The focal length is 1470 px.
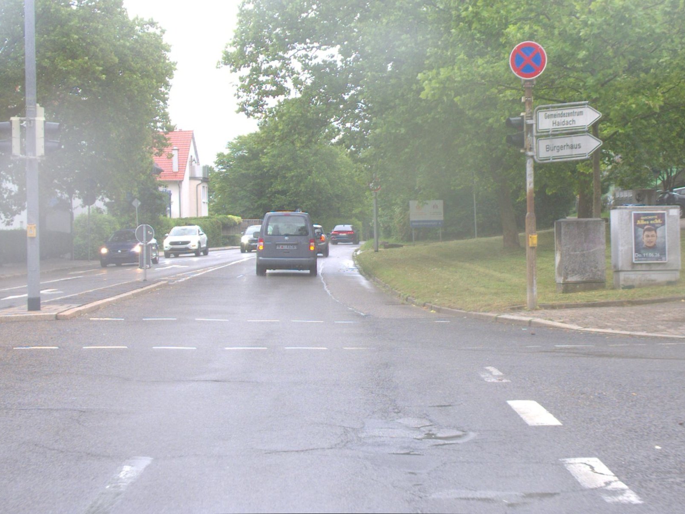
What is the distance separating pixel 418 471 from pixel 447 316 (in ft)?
47.6

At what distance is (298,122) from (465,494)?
35.7 meters

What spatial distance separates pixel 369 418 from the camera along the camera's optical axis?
452 inches

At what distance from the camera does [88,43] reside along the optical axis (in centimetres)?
5203

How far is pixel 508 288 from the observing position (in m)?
28.4

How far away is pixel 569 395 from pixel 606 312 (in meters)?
9.68

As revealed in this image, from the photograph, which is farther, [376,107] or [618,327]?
[376,107]

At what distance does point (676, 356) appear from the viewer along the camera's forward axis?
16.8 metres

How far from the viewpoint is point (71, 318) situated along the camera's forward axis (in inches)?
850

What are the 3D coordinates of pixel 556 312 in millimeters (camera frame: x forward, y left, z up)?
(22876, -3328, -852)

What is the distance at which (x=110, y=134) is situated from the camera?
55.8 m

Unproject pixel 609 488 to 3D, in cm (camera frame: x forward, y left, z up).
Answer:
(860, -156, -135)

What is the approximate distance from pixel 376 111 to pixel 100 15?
14497mm

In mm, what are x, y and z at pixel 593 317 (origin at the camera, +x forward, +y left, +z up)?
(22067, -3763, -905)

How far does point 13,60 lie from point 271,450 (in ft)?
152

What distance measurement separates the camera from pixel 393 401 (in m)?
12.5

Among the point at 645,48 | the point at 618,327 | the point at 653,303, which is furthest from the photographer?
the point at 645,48

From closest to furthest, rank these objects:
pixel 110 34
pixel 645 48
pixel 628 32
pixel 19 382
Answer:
pixel 19 382
pixel 628 32
pixel 645 48
pixel 110 34

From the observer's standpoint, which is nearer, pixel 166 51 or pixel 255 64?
pixel 255 64

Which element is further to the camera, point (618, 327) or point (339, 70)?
point (339, 70)

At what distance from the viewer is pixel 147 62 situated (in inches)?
2128

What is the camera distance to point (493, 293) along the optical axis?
26.8 meters

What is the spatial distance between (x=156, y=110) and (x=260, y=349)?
38.4 metres
